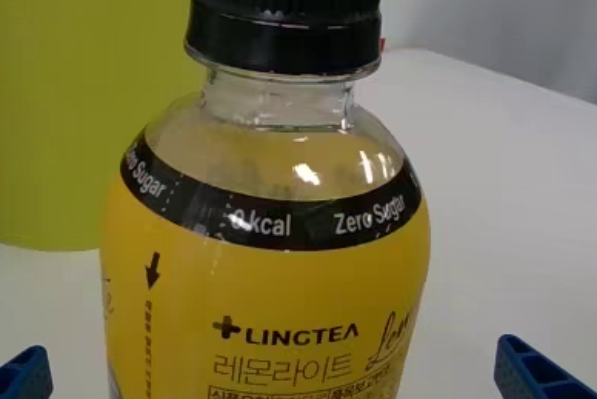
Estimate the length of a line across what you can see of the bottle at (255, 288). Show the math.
Actual size ≈ 5.6 cm
Endpoints: (102, 288), (423, 288)
Apparent size = 423 − 102 = 321 px
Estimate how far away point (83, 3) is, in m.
0.279
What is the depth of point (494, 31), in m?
0.910
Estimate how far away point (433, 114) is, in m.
0.599
